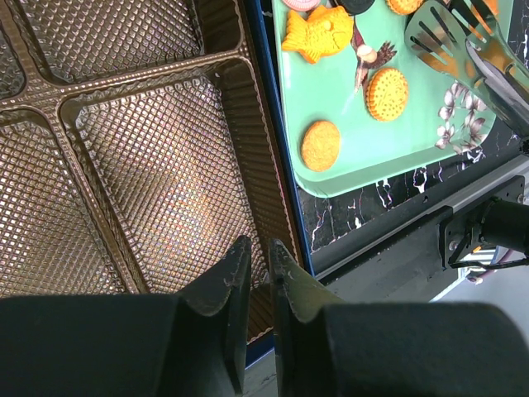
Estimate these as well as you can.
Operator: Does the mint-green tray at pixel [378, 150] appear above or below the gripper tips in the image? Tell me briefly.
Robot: In the image, the mint-green tray at pixel [378, 150] is above the gripper tips.
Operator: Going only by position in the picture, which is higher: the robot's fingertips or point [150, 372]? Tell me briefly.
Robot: In the picture, the robot's fingertips appear higher than point [150, 372].
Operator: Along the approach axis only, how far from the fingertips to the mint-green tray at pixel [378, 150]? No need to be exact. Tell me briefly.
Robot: The mint-green tray: 17 centimetres.
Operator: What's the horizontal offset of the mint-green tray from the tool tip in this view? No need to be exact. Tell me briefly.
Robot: 11 centimetres to the right.
